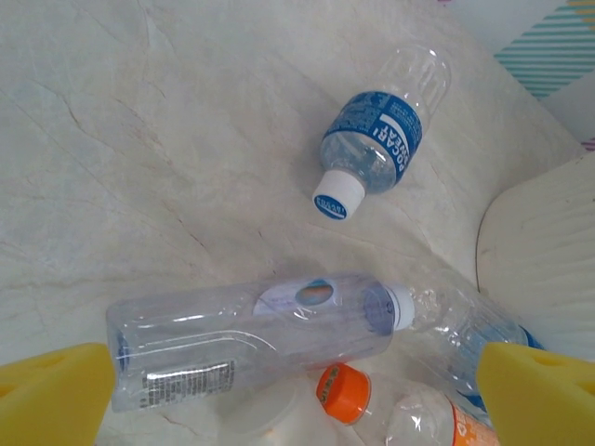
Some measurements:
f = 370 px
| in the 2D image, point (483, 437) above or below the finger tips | below |
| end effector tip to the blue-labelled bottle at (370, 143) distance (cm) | 17.7 |
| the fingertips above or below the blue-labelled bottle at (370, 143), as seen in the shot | below |
